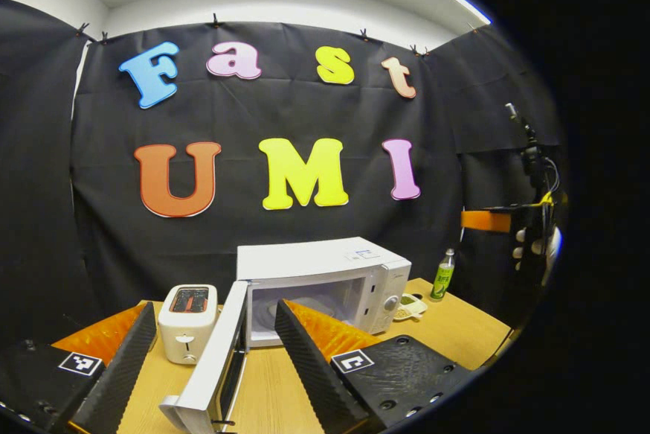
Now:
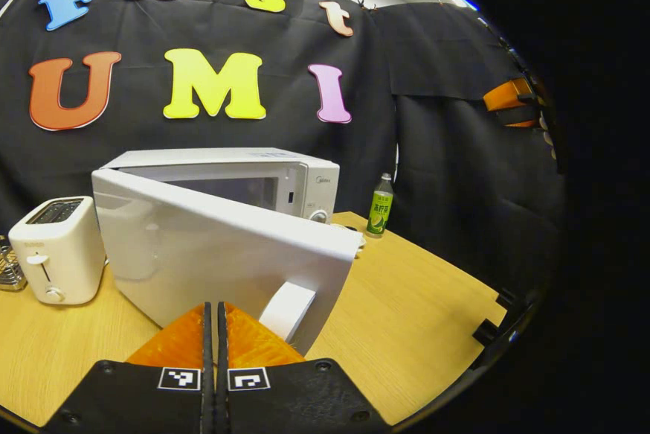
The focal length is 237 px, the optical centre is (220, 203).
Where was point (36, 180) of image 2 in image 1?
[150, 259]
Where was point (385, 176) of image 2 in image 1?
[448, 250]
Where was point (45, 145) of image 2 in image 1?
[157, 228]
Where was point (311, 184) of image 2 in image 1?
[389, 280]
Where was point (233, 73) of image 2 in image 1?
[319, 161]
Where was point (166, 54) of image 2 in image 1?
[260, 145]
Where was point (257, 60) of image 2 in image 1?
[339, 145]
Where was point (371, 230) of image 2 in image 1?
[433, 296]
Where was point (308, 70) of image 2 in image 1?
[382, 147]
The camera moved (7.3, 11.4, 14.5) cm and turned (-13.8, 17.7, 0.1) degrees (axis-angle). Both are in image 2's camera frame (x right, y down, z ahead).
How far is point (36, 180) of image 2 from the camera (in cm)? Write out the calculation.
Match in image 1: (150, 259)
Lens distortion: too large to triangulate
Depth ≈ 57.3 cm
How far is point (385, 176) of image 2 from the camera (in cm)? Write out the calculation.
Match in image 1: (448, 250)
Lens distortion: too large to triangulate
Depth ≈ 54.4 cm
